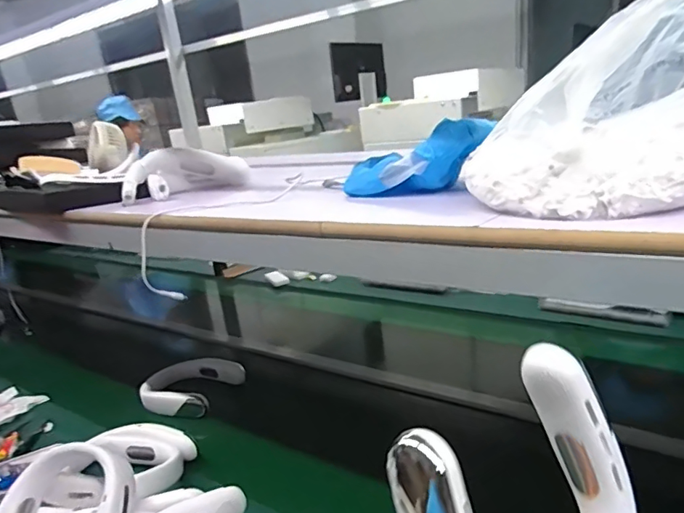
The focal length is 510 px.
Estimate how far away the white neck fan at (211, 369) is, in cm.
119.5
